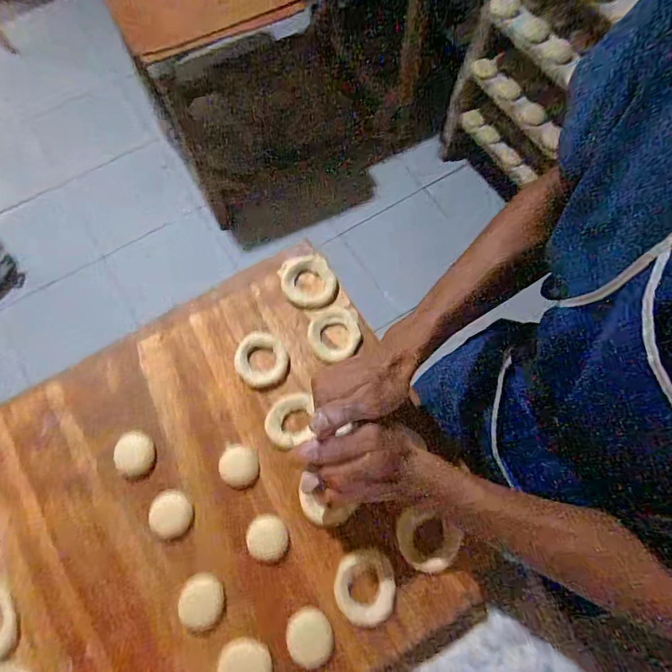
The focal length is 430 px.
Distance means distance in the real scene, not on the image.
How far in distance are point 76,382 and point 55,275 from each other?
4.568 feet

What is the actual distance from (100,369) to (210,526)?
0.222 metres

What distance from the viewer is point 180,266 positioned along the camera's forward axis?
1871 mm

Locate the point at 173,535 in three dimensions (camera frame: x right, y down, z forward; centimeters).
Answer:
(-16.7, 20.6, 44.7)

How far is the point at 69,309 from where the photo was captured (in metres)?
1.725

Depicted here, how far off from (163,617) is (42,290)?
5.243 feet

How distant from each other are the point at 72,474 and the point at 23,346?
1533 mm

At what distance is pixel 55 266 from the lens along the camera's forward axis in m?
1.622

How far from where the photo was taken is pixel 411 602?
1.396 ft

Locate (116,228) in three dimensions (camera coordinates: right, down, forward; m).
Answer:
(-0.843, -0.410, 1.662)

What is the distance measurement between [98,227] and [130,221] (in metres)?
0.120

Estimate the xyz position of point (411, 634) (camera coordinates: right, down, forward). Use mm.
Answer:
(73, 290, 421)

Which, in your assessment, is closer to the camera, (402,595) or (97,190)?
(402,595)

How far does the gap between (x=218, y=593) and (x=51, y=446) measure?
0.243 meters

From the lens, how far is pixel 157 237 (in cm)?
172.6

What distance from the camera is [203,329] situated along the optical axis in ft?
1.705

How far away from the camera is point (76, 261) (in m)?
1.648

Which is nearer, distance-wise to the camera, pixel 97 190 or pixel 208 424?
pixel 208 424

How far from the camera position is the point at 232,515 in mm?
451

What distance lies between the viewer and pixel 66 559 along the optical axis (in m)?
0.442

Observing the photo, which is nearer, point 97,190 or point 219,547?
point 219,547
